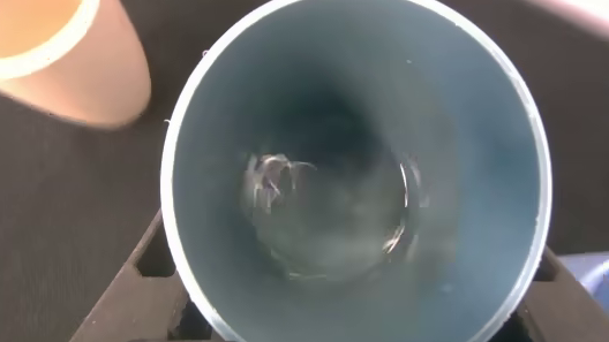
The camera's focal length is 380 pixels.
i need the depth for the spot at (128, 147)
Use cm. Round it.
25 centimetres

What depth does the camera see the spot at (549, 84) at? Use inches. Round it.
11 inches

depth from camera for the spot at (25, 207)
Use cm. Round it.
24 centimetres

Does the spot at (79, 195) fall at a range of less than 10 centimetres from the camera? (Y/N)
N

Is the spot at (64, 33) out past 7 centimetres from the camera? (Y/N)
Y

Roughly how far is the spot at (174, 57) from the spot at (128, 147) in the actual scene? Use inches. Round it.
3 inches

